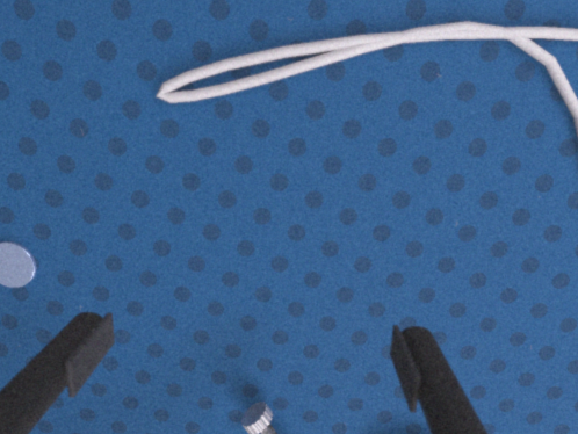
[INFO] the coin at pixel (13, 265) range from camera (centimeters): 19
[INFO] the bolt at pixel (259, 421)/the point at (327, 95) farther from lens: bolt at pixel (259, 421)
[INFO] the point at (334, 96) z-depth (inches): 7
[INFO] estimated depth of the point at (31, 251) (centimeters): 19
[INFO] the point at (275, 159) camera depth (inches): 7
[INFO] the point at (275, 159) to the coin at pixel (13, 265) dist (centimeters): 12
